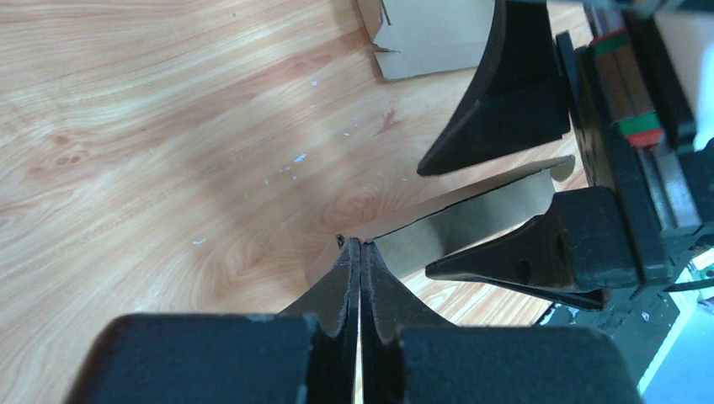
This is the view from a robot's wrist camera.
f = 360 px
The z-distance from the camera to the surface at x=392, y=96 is 272mm.
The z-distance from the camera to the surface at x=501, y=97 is 154mm.
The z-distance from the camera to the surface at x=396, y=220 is 169mm.
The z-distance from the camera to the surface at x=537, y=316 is 302mm.
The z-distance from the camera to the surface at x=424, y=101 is 283mm.
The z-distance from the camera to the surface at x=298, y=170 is 235mm.
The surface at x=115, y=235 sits 190mm from the camera.
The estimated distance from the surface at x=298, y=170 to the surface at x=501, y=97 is 131mm.
